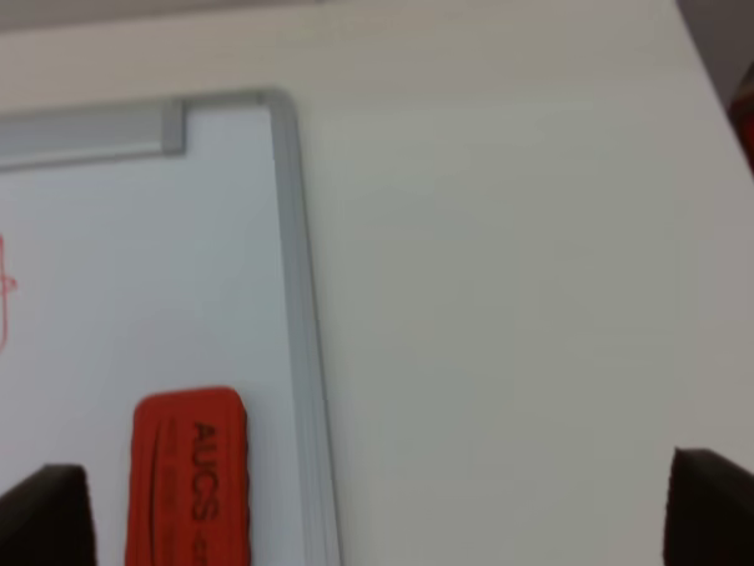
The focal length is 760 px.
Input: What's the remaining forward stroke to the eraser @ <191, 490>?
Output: approx. 20.2 cm
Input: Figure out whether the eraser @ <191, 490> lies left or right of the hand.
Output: left
